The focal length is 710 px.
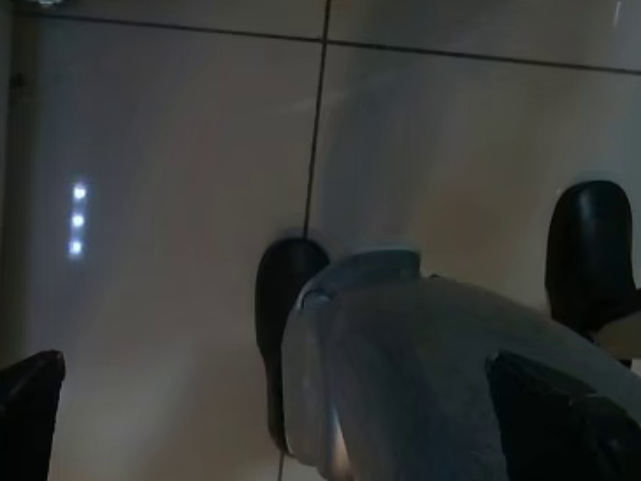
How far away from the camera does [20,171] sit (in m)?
0.54

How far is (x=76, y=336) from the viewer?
22.70 inches

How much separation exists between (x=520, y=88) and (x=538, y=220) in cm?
11.2

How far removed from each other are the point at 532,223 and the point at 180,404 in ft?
1.14

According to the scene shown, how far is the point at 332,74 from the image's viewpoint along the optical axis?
0.60 m

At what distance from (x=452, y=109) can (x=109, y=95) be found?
0.927 feet

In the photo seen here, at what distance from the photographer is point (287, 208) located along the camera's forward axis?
606 millimetres

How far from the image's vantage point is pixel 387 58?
60.2cm

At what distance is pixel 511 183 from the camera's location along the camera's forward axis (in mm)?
631

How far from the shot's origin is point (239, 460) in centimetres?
62.4

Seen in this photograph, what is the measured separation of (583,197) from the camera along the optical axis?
622 mm

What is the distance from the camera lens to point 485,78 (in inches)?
24.26

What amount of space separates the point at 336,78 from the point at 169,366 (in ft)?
0.92

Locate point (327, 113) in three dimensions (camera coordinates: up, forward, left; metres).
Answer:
(0.105, 0.602, -0.004)

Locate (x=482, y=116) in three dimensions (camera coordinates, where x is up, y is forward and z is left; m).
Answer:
(0.102, 0.620, -0.133)

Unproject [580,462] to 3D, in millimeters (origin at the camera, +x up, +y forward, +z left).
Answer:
(-27, 86, -31)

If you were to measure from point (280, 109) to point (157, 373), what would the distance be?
9.78 inches

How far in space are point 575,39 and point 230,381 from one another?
404 millimetres
